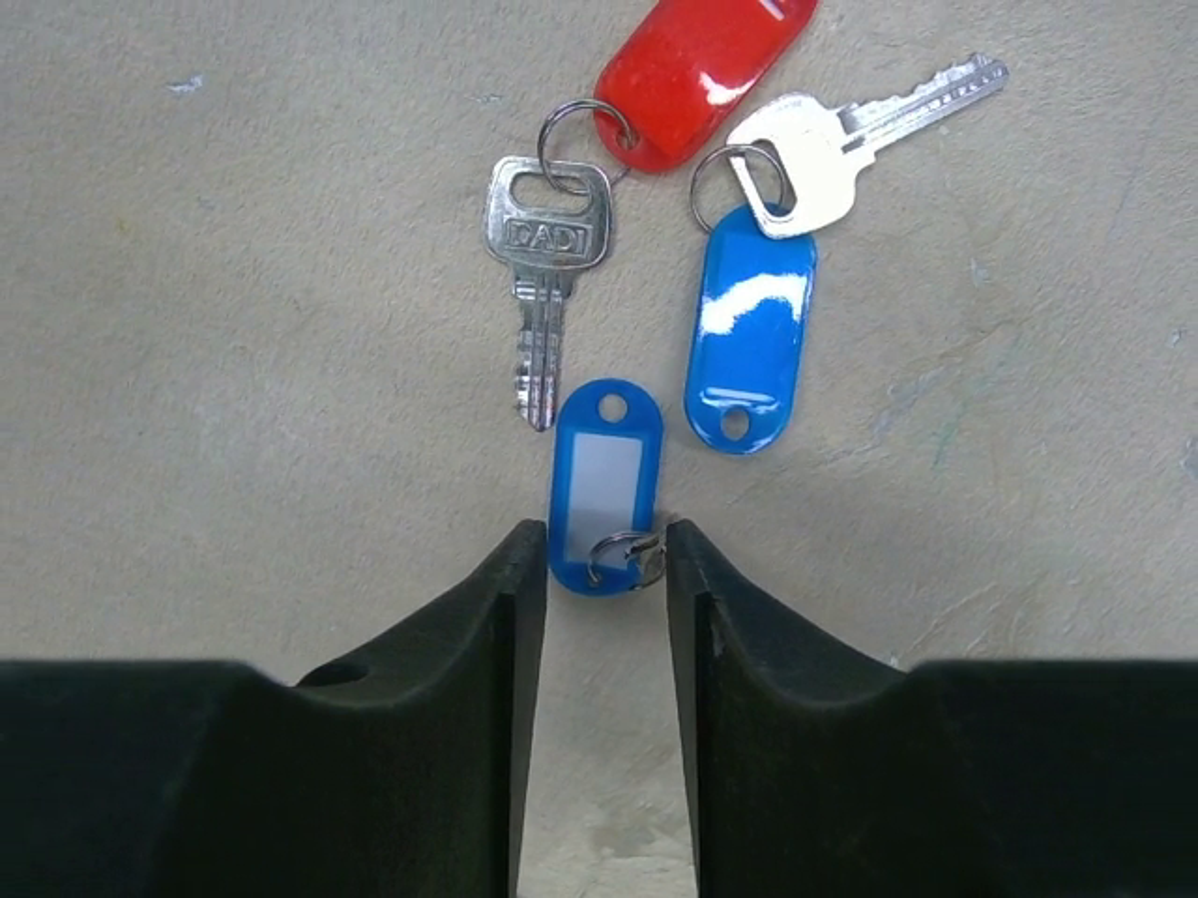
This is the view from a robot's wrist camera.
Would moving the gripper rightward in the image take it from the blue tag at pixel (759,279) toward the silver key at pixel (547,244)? no
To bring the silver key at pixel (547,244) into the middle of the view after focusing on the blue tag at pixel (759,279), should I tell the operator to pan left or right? left
